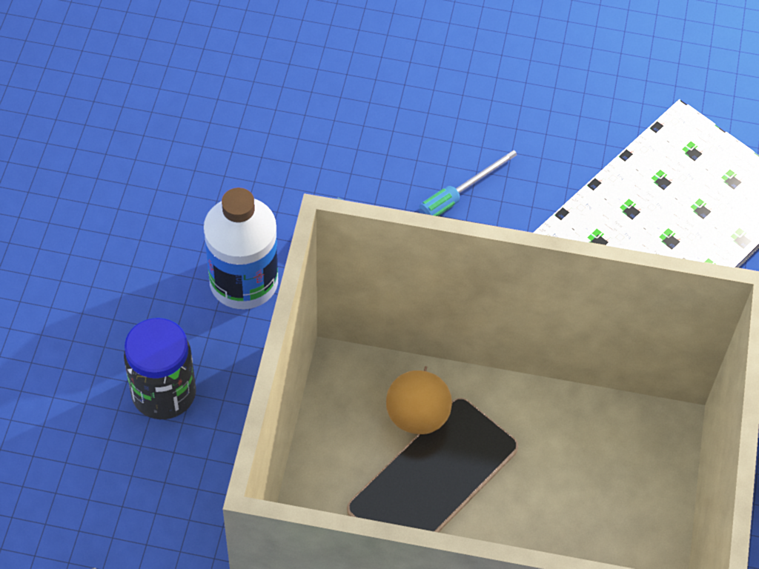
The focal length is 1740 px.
[request] Along the viewing direction, how far away is the bottle located at (242, 250)?
[reply] 160 centimeters
[request] I'd like the distance from the camera to the jar located at (159, 368).
[reply] 153 centimeters
[request] Under 400 centimeters from the camera, the screwdriver located at (453, 193)?
[reply] yes
[request] please estimate depth for the book located at (671, 195)
[reply] 174 centimeters
